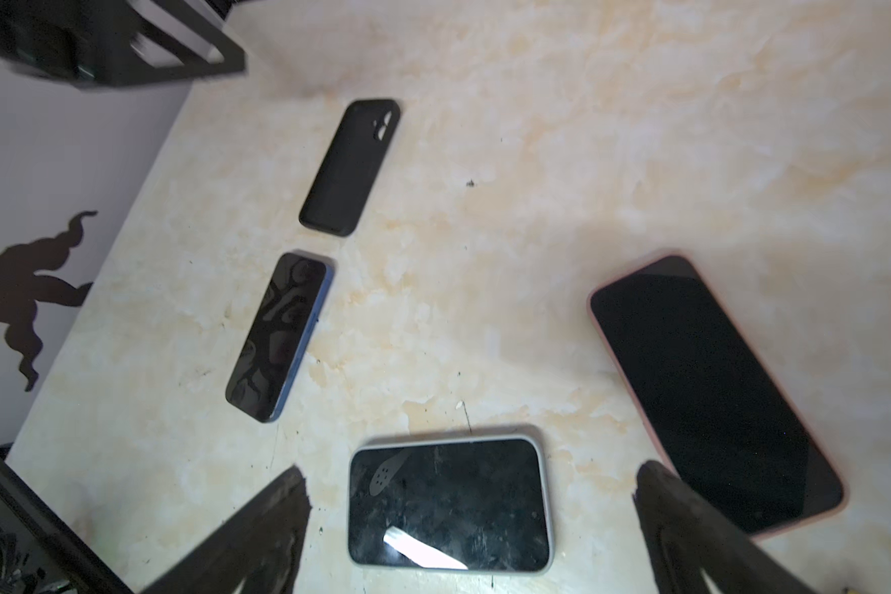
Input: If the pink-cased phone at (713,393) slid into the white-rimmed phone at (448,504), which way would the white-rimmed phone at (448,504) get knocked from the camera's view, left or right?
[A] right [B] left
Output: [B]
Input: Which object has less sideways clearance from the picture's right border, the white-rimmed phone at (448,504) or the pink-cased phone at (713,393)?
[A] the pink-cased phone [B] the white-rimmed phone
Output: [A]
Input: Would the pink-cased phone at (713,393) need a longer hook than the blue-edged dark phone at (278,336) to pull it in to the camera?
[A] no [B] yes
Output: [A]
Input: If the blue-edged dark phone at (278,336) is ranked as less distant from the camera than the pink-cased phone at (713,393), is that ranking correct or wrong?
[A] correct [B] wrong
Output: [B]
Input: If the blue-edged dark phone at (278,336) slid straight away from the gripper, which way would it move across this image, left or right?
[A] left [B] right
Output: [A]
